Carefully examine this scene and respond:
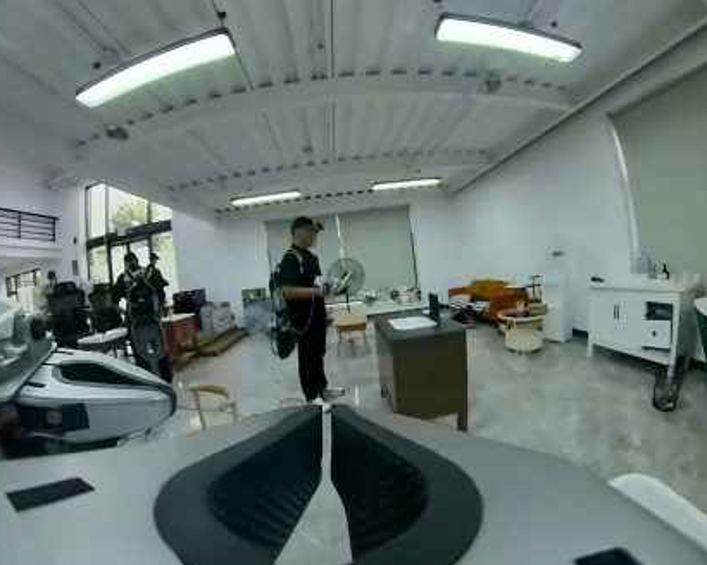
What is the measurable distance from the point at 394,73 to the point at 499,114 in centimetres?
167.3

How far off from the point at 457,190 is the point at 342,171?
270.0 centimetres

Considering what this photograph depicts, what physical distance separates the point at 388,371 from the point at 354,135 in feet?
9.060

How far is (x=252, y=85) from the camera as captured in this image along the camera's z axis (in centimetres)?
177.6

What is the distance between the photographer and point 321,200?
190.75 inches

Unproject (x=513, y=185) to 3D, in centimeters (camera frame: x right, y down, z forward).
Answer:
(252.4, -151.0, 363.0)

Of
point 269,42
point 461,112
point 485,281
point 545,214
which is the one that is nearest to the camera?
point 269,42

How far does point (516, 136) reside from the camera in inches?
123.01

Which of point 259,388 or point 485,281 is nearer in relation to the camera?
point 259,388

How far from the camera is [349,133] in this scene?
292.1 centimetres

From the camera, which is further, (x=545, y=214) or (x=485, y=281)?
(x=485, y=281)

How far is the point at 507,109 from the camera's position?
255.0 centimetres

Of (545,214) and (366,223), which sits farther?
(366,223)

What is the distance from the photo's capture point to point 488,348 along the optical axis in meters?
3.037

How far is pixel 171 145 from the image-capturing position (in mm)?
2330

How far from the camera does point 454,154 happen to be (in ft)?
12.624

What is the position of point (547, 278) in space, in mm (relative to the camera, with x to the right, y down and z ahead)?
(2372, -40, 2809)

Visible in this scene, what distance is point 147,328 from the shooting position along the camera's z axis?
2.184 m

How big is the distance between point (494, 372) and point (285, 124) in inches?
133.56

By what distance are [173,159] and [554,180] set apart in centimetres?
487.4

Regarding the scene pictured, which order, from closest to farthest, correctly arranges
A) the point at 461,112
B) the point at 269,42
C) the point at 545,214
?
1. the point at 269,42
2. the point at 461,112
3. the point at 545,214

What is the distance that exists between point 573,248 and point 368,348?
3000mm

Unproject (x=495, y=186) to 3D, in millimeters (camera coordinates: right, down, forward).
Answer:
(2467, -1629, 4061)
